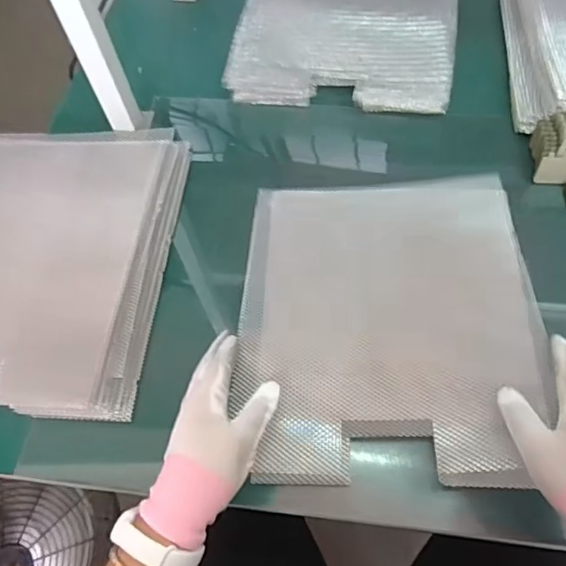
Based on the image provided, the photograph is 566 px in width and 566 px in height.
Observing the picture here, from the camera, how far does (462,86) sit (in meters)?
1.148

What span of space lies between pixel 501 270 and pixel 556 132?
7.59 inches

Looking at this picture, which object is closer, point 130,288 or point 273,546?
point 130,288

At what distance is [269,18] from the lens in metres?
0.700

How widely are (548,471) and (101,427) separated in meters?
0.425

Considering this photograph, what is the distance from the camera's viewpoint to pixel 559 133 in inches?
22.77

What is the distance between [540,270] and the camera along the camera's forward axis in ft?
2.164

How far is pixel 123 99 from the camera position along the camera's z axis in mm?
641

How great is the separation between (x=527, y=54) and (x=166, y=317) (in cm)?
73.9

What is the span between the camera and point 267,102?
0.696m

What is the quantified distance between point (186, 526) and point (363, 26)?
0.634 metres

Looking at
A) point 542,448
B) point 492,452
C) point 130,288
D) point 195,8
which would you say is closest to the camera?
point 542,448

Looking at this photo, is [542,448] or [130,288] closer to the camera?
[542,448]

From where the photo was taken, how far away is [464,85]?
1142mm

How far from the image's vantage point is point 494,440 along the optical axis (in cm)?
41.0

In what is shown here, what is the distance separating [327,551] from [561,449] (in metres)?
0.894

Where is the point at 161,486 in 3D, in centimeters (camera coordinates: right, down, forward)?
(-9.1, 15.3, 40.0)

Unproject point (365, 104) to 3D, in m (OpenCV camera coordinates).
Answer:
(0.106, -0.228, 0.659)

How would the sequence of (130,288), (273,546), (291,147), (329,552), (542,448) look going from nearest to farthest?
(542,448) < (130,288) < (273,546) < (329,552) < (291,147)

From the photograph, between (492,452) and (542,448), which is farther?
(492,452)

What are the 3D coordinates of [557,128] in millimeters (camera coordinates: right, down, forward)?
(314, -177, 583)

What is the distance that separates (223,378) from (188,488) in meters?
0.088

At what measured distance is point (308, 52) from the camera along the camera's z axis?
2.227 ft
